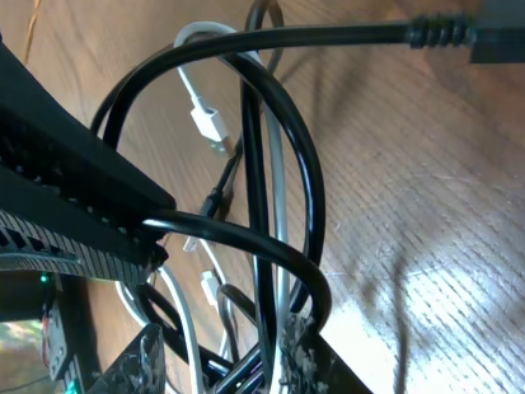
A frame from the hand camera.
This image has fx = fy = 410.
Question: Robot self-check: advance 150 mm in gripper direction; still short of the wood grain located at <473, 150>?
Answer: No.

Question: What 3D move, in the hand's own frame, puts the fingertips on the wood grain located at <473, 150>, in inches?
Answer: right by 3.7, then up by 1.2, then forward by 2.8

